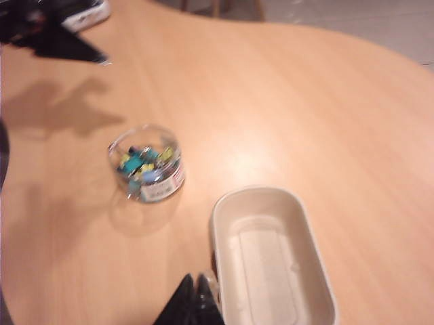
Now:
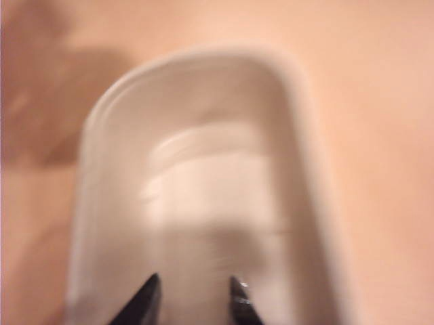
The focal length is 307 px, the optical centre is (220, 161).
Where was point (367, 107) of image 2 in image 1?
[356, 221]
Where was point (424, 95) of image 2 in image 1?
[385, 220]
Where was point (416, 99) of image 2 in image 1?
[381, 221]
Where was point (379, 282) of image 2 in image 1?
[350, 306]
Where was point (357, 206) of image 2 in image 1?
[344, 269]
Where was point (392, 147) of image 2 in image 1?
[365, 244]
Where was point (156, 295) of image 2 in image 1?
on the gripper
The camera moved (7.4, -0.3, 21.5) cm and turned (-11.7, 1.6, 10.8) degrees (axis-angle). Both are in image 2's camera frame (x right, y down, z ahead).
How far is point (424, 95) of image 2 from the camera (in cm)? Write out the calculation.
Same point in image 1: (385, 220)
Lens distortion: small
With the camera's turn undone = (385, 220) rotated by (11.7, -1.6, -10.8) degrees = (375, 126)
Disparity in x = 375 − 424 = -49 px
Pixels from centre = 375 − 220 = 155 px
Depth = (focal length × move right − pixels from centre × move ahead) ÷ disparity = (307 × 7.4 − 155 × 21.5) ÷ (-49) = (2271.8 − 3332.5) ÷ (-49) = -1060.7 ÷ (-49) = 21.6 cm
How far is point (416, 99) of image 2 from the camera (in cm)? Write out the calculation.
Same point in image 1: (381, 221)
Lens distortion: small
With the camera's turn undone = (381, 221) rotated by (11.7, -1.6, -10.8) degrees = (371, 128)
Disparity in x = 371 − 416 = -45 px
Pixels from centre = 371 − 220 = 151 px
Depth = (focal length × move right − pixels from centre × move ahead) ÷ disparity = (307 × 7.4 − 151 × 21.5) ÷ (-45) = (2271.8 − 3246.5) ÷ (-45) = -974.7 ÷ (-45) = 21.7 cm
